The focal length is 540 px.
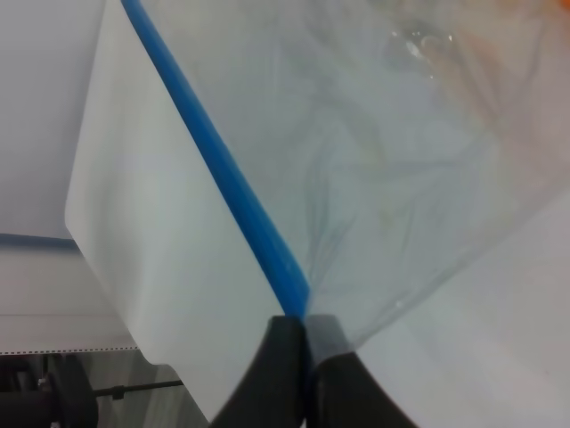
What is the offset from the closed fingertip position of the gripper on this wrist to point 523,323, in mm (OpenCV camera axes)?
(84, 10, 81)

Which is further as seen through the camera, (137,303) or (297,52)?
(137,303)

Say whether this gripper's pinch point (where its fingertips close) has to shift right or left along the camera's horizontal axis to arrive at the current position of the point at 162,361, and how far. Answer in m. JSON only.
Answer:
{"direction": "left", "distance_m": 0.105}

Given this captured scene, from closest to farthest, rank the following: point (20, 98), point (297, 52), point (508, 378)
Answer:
point (508, 378), point (297, 52), point (20, 98)

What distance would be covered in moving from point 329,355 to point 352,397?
0.01 meters

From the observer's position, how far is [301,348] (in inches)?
3.94

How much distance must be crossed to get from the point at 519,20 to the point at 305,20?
157mm

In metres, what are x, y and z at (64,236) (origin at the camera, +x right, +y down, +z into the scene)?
(-0.316, 0.031, 0.778)

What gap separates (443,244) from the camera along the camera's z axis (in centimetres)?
23.4

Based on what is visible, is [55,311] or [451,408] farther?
[55,311]

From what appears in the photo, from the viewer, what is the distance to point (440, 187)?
238 mm

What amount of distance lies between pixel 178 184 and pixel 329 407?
0.39 metres

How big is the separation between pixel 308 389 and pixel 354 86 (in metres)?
0.22

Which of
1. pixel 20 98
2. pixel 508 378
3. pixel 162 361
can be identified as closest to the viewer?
pixel 508 378

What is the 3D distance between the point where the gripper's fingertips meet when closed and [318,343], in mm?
18

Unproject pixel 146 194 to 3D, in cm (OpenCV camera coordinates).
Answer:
(-13.2, -1.9, 51.3)

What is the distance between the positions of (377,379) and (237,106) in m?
0.22

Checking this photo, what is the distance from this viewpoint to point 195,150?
438 mm

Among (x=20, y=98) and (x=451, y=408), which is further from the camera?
(x=20, y=98)

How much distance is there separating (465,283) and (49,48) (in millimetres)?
617

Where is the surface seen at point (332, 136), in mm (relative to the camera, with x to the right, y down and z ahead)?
(26, -44, 304)

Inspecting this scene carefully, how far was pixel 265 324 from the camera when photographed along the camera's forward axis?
1.108 feet

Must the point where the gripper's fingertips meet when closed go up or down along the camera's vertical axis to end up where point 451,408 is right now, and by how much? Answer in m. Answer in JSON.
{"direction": "down", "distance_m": 0.049}

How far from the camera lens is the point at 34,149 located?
2.310ft

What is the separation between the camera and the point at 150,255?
493mm

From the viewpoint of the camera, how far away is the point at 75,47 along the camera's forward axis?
2.246 feet

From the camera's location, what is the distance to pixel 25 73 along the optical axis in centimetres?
66.0
